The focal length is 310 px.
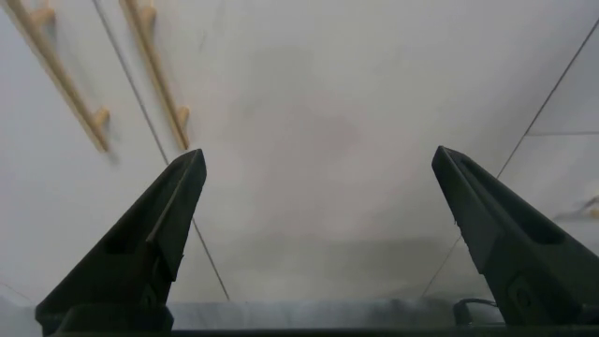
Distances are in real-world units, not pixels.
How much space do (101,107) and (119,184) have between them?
0.362 ft

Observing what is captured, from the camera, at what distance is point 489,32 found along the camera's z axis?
0.242 meters

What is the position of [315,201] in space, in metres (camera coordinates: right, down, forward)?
(0.022, 0.039, 0.390)

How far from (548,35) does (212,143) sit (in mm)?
315

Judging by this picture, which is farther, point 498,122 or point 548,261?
point 498,122

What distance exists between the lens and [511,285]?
0.082 metres

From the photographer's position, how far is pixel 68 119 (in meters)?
0.288

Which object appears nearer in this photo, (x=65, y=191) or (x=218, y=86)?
(x=218, y=86)

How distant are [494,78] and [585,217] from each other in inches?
13.29

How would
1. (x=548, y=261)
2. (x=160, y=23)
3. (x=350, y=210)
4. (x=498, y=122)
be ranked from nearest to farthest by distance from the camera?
(x=548, y=261) < (x=160, y=23) < (x=498, y=122) < (x=350, y=210)

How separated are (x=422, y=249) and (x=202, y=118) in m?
0.395

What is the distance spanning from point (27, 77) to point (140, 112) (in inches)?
3.59

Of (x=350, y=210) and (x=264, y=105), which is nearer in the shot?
(x=264, y=105)

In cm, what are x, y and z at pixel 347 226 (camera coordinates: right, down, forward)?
(7.0, 7.8, 43.2)

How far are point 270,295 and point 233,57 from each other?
19.42 inches

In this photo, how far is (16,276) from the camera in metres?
0.505

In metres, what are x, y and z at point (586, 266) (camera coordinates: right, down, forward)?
(0.068, 0.022, 0.070)

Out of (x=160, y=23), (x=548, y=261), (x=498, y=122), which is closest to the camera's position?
(x=548, y=261)

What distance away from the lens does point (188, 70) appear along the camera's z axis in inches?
10.13

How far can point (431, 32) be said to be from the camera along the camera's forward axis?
241mm

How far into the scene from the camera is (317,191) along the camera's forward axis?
37.5 cm

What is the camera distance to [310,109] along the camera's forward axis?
28.9cm

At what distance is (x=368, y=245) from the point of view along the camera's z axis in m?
0.473
